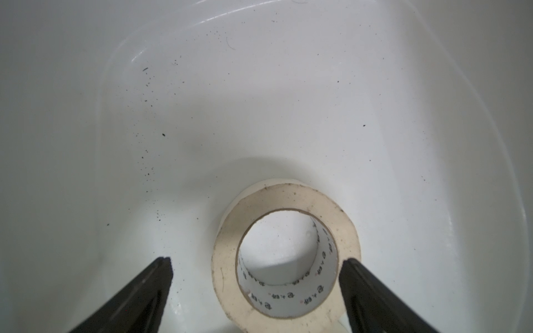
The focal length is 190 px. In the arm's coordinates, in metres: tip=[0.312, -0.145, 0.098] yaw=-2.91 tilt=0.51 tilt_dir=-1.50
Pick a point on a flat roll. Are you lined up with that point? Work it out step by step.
Flat roll: at (228, 247)
Where the gripper would land: (251, 223)
Error right in the image ≈ -0.018 m
Error up in the image ≈ -0.007 m
Image right, in the arm's axes = (cos(yaw), sin(yaw)) = (cos(-2.91), sin(-2.91)) = (-0.973, -0.230)
Image up, in the arm's axes = (-sin(yaw), cos(yaw)) = (0.230, -0.973)
Move = error right × image right + error up × image up = -0.018 × (-0.973, -0.230) + (-0.007) × (0.230, -0.973) = (0.016, 0.011) m
Goal = tip + move = (0.312, -0.145) + (0.016, 0.011) = (0.328, -0.134) m
Distance to move = √(0.016² + 0.011²) = 0.019 m
Lined up (within 0.02 m)? 0.019 < 0.02, so yes
